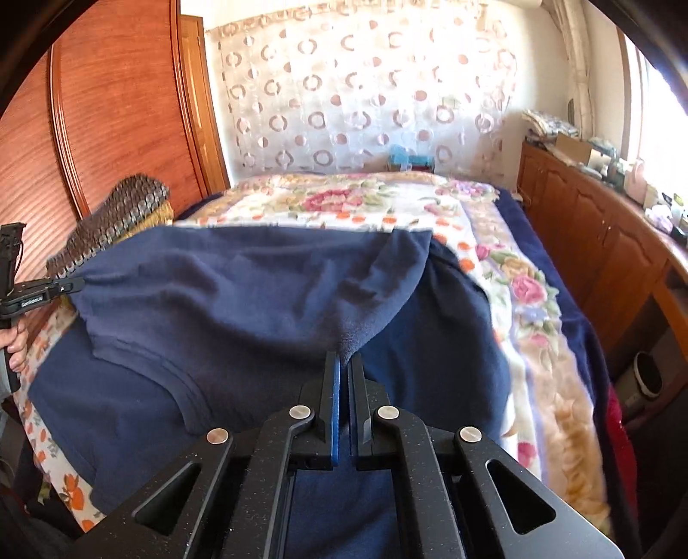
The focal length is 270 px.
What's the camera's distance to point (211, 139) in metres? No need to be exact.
1.8 metres
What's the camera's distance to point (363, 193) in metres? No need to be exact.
1.2 metres
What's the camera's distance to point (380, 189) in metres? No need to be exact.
1.2 metres
